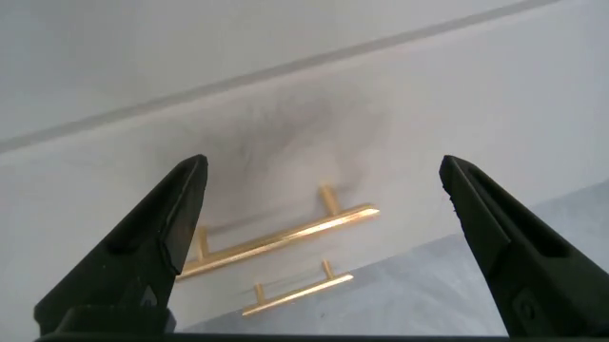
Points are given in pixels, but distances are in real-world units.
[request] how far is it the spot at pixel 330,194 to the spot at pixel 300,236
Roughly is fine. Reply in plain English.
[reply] Roughly 50 mm in a straight line.
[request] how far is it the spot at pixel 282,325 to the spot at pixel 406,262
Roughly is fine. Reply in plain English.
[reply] Roughly 287 mm in a straight line.
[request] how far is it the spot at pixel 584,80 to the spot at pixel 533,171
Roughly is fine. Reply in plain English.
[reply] Roughly 156 mm in a straight line.
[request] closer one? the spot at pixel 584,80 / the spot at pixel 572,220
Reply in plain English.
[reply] Going with the spot at pixel 584,80.
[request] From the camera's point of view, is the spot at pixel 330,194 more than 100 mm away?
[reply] yes
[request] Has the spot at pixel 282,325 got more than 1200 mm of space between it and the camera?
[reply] no
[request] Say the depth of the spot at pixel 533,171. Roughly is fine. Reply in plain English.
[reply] Estimated at 364 mm.
